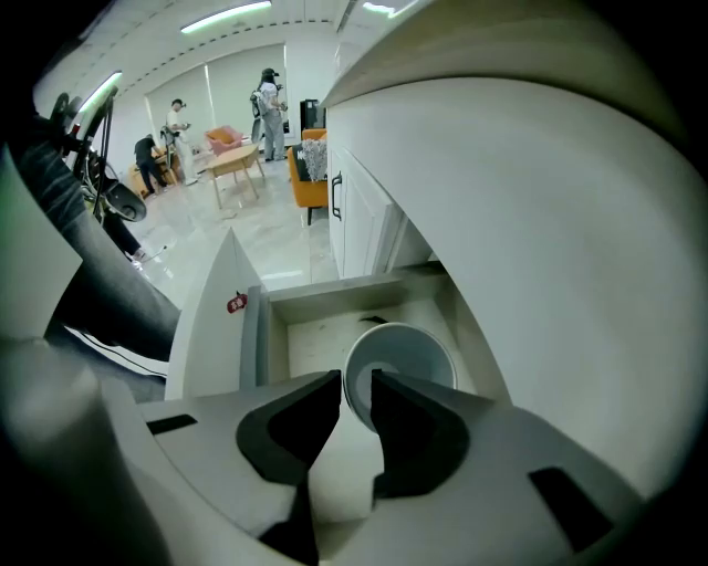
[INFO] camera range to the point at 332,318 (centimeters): 21
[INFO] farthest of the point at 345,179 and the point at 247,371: point at 345,179
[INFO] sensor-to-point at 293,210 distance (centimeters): 128
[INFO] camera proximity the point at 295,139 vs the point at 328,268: point at 328,268
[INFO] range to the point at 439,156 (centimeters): 7
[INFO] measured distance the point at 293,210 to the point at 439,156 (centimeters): 147
